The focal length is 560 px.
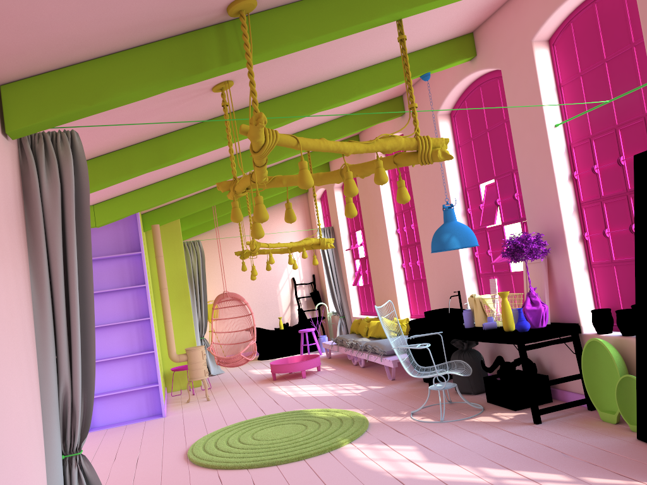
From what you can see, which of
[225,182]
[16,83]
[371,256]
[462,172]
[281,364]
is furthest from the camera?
[371,256]

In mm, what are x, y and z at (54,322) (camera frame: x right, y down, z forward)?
(-1716, 468, 3567)

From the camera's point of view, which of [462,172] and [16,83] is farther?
[462,172]

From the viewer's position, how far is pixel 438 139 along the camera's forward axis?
3.97 metres

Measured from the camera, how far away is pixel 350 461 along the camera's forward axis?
4806 mm

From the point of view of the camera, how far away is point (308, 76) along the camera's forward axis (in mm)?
5467

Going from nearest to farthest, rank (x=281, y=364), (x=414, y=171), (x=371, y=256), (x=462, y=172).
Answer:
(x=462, y=172), (x=414, y=171), (x=281, y=364), (x=371, y=256)

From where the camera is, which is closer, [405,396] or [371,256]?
[405,396]

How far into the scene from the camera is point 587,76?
5147 millimetres

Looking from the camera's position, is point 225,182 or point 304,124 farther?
point 304,124

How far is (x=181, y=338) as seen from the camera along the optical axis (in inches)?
397

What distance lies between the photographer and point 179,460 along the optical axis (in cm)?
562

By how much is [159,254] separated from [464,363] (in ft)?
16.0

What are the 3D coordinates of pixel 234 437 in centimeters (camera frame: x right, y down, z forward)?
(-95, 201, 598)

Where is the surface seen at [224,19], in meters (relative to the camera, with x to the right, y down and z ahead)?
(-0.63, -1.45, 3.55)

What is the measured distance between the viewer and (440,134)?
293 inches

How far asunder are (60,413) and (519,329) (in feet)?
12.8

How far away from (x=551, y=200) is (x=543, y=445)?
7.67ft

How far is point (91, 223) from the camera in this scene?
23.1 ft

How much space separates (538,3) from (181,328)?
762 cm

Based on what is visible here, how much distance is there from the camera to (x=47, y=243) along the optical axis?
3.46 metres

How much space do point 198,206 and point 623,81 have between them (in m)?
6.61

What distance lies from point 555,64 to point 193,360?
6.37 m
